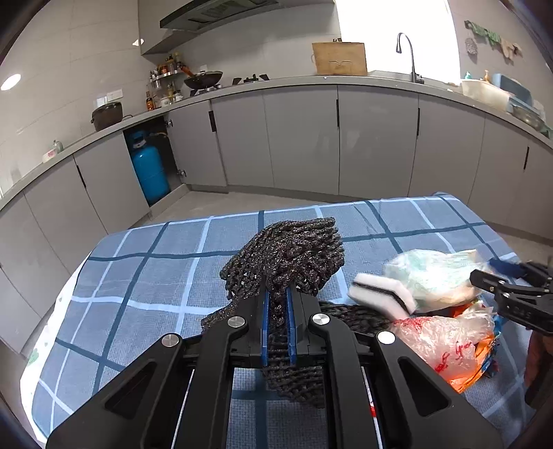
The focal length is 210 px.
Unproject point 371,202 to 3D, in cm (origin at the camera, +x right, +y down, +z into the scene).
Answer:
(18.9, -4.7, 38.7)

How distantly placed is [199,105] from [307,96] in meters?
0.736

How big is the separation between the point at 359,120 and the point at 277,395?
1.135m

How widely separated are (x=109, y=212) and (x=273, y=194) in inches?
44.45

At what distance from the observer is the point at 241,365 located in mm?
63

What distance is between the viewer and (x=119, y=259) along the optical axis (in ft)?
1.111

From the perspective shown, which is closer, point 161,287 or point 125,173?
point 161,287

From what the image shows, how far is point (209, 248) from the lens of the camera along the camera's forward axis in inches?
13.52

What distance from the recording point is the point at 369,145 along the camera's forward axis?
3.248 feet

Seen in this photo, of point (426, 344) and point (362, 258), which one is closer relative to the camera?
point (426, 344)

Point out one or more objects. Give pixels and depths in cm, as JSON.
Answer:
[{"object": "faucet", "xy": [413, 68], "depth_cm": 88.4}, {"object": "wok", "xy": [203, 80], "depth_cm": 126.2}, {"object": "blue gas cylinder", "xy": [149, 169], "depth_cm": 141.8}]

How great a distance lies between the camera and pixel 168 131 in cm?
144.7

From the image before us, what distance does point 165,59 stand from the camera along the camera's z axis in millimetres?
1515

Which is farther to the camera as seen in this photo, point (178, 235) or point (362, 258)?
point (178, 235)

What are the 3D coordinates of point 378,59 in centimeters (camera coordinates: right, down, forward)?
(75.6, -120.8, 104.5)

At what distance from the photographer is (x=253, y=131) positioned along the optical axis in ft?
3.979

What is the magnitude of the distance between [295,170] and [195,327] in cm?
116.5

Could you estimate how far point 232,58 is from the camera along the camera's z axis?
1.407 meters
